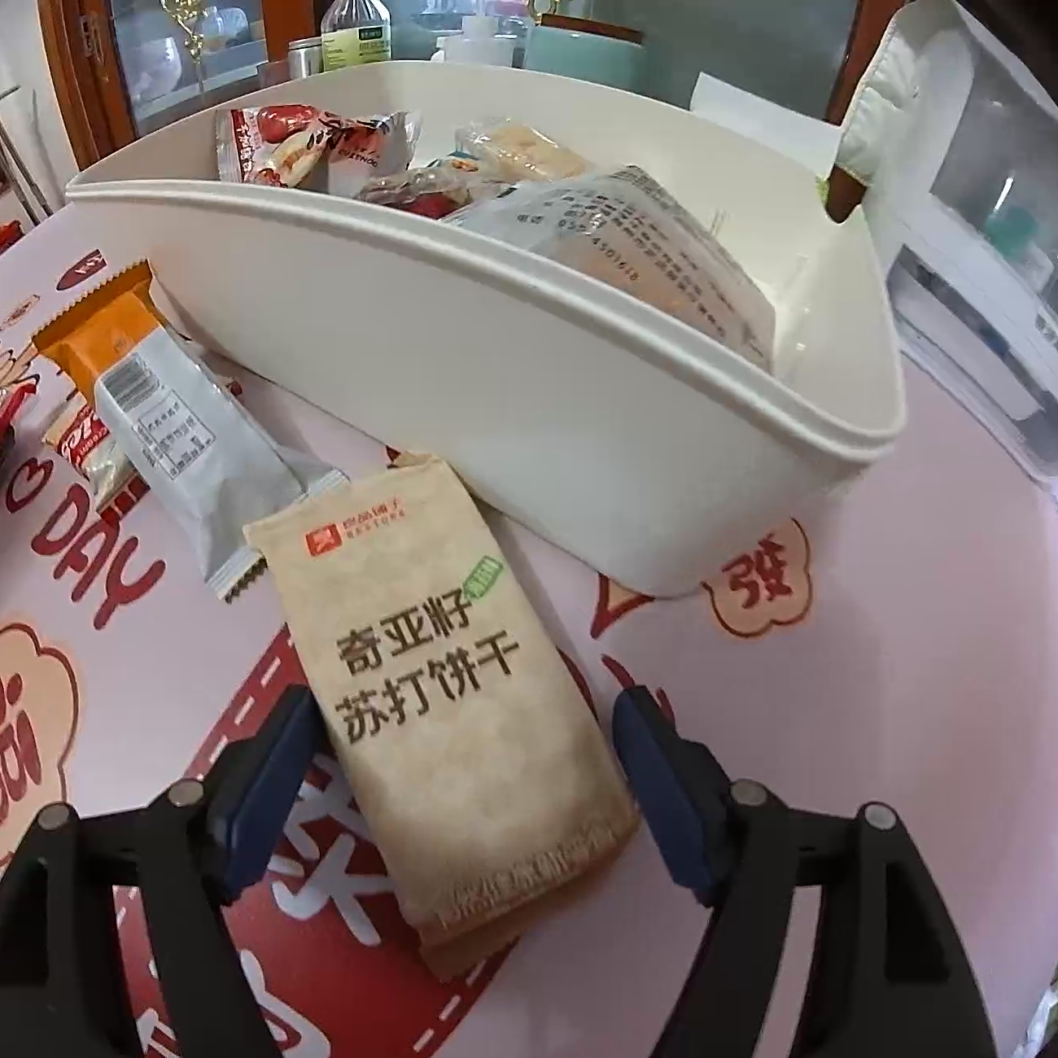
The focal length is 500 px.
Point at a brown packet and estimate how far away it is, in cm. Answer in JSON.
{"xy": [479, 766], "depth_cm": 10.3}
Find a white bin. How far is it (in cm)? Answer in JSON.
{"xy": [628, 439], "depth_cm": 8.7}
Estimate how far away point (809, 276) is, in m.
0.180
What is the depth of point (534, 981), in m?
0.091
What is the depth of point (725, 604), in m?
0.137
